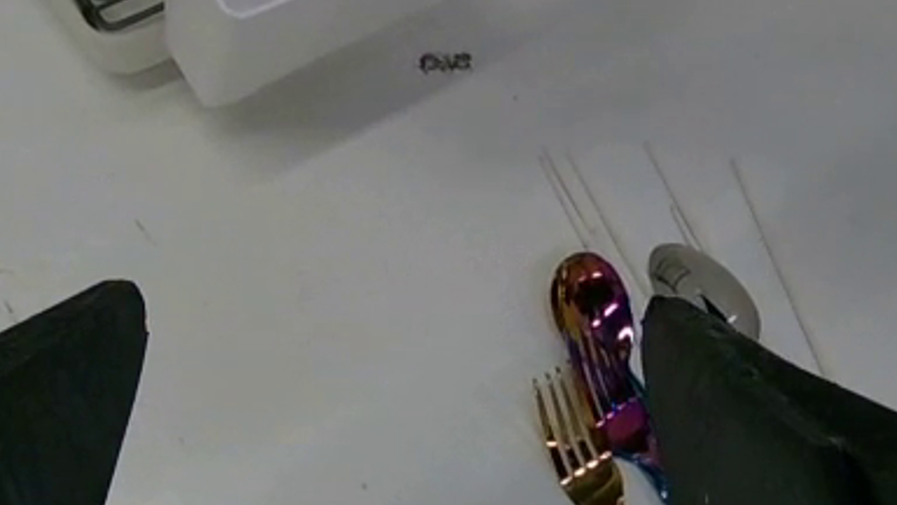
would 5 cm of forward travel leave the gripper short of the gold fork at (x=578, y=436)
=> yes
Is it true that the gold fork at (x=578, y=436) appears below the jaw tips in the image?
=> Yes.
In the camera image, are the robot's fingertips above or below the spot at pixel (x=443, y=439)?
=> The robot's fingertips appear above the spot at pixel (x=443, y=439) in the camera image.
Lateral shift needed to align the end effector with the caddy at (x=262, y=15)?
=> Best guess: 0.051 m left.
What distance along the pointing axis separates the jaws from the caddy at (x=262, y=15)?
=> Roughly 0.167 m ahead of the tips.
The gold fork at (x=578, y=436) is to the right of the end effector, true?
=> yes
